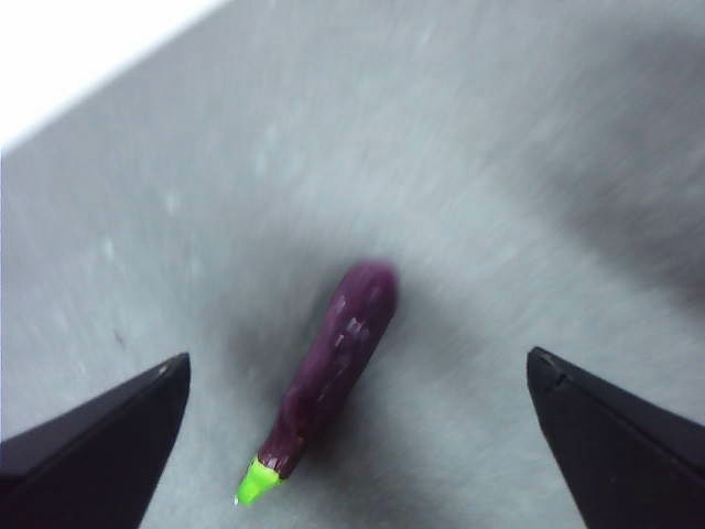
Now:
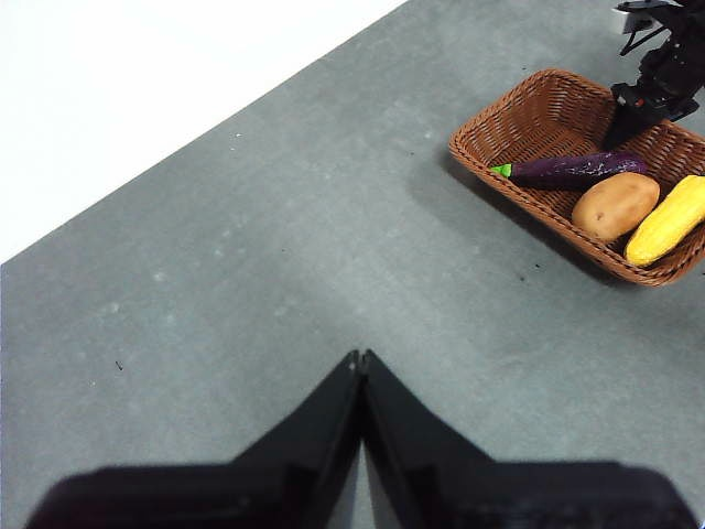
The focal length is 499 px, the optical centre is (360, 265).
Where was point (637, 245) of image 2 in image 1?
out of view
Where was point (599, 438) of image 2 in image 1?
out of view
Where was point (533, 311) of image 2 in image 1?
out of view
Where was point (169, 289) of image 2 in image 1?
[186, 226]
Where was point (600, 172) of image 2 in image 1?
out of view
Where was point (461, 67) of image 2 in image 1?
out of view
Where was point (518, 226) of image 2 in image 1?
out of view
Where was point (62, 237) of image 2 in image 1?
[28, 153]
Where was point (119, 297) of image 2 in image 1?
[114, 239]
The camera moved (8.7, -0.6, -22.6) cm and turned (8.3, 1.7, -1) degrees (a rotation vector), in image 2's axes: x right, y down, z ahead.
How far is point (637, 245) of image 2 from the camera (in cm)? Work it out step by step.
In image 1: out of view, so can't triangulate
Depth: about 49.9 cm
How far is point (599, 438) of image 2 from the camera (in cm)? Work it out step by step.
In image 1: out of view, so can't triangulate
Depth: about 45.9 cm
